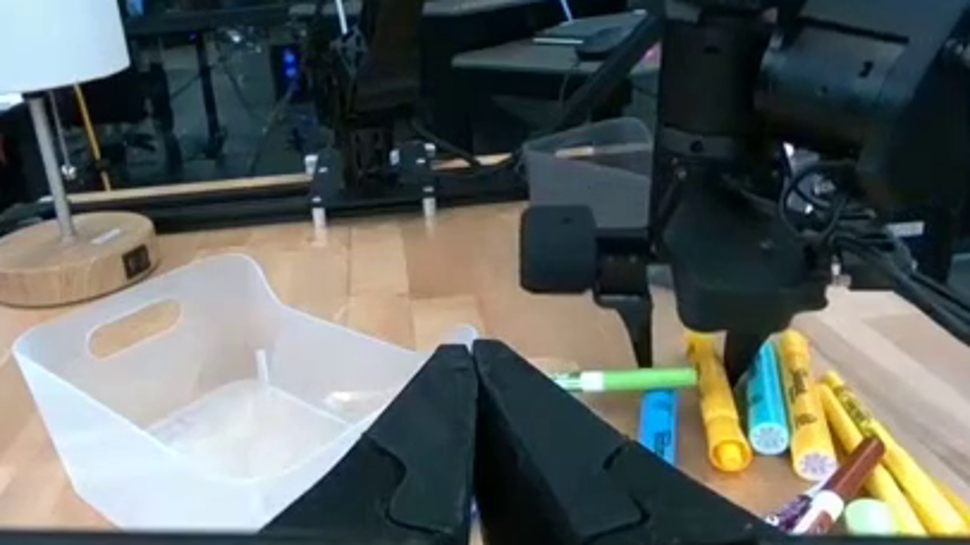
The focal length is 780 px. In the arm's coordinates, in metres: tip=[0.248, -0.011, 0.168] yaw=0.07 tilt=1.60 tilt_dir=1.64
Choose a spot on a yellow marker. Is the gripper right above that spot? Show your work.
Yellow marker: pixel (717, 405)
Spot straight below the gripper: below the picture
Gap right in the picture ≈ 0.137 m
Gap up in the picture ≈ 0.245 m
Picture right, in the arm's axes = (cos(yaw), sin(yaw)) = (cos(0.07), sin(0.07)) = (0.998, 0.070)
Picture up, in the arm's axes = (-sin(yaw), cos(yaw)) = (-0.070, 0.998)
Move = gap right × picture right + gap up × picture up = 0.137 × (0.998, 0.070) + 0.245 × (-0.070, 0.998) = (0.120, 0.254) m
Target = tip + move = (0.248, -0.011) + (0.120, 0.254) = (0.368, 0.243) m
Length of the move = √(0.120² + 0.254²) = 0.281 m
Lined up (within 0.02 m)? 0.281 ≥ 0.02, so no
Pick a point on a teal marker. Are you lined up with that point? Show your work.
Teal marker: pixel (765, 390)
Spot straight below the gripper: below the picture
Gap right in the picture ≈ 0.164 m
Gap up in the picture ≈ 0.251 m
Picture right, in the arm's axes = (cos(yaw), sin(yaw)) = (cos(0.07), sin(0.07)) = (0.998, 0.070)
Picture up, in the arm's axes = (-sin(yaw), cos(yaw)) = (-0.070, 0.998)
Move = gap right × picture right + gap up × picture up = 0.164 × (0.998, 0.070) + 0.251 × (-0.070, 0.998) = (0.146, 0.262) m
Target = tip + move = (0.248, -0.011) + (0.146, 0.262) = (0.394, 0.251) m
Length of the move = √(0.146² + 0.262²) = 0.300 m
Lined up (within 0.02 m)? 0.300 ≥ 0.02, so no
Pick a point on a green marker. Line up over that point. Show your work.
Green marker: pixel (643, 378)
Spot straight below the gripper: below the picture
Gap right in the picture ≈ 0.107 m
Gap up in the picture ≈ 0.268 m
Picture right, in the arm's axes = (cos(yaw), sin(yaw)) = (cos(0.07), sin(0.07)) = (0.998, 0.070)
Picture up, in the arm's axes = (-sin(yaw), cos(yaw)) = (-0.070, 0.998)
Move = gap right × picture right + gap up × picture up = 0.107 × (0.998, 0.070) + 0.268 × (-0.070, 0.998) = (0.088, 0.275) m
Target = tip + move = (0.248, -0.011) + (0.088, 0.275) = (0.336, 0.264) m
Length of the move = √(0.088² + 0.275²) = 0.289 m
Lined up before moving (within 0.02 m)? 0.289 ≥ 0.02, so no
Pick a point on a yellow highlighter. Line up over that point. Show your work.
Yellow highlighter: pixel (882, 486)
Spot straight below the gripper: below the picture
Gap right in the picture ≈ 0.191 m
Gap up in the picture ≈ 0.189 m
Picture right, in the arm's axes = (cos(yaw), sin(yaw)) = (cos(0.07), sin(0.07)) = (0.998, 0.070)
Picture up, in the arm's axes = (-sin(yaw), cos(yaw)) = (-0.070, 0.998)
Move = gap right × picture right + gap up × picture up = 0.191 × (0.998, 0.070) + 0.189 × (-0.070, 0.998) = (0.177, 0.202) m
Target = tip + move = (0.248, -0.011) + (0.177, 0.202) = (0.425, 0.191) m
Length of the move = √(0.177² + 0.202²) = 0.269 m
Lined up before moving (within 0.02 m)? 0.269 ≥ 0.02, so no
